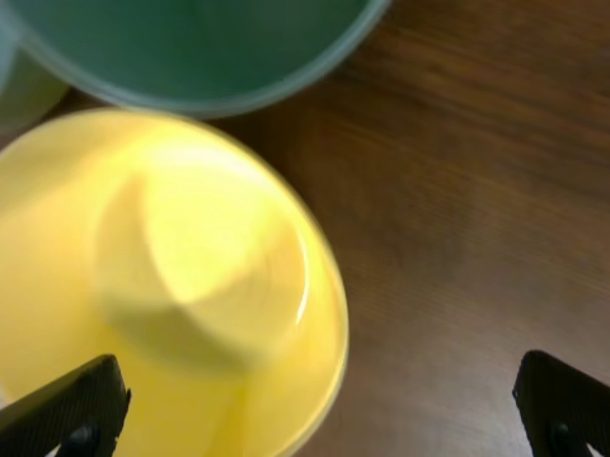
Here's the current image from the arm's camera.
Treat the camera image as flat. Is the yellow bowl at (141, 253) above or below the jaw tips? above
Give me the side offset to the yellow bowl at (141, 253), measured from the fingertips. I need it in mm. left 73
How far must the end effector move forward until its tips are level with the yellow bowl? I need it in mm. 74
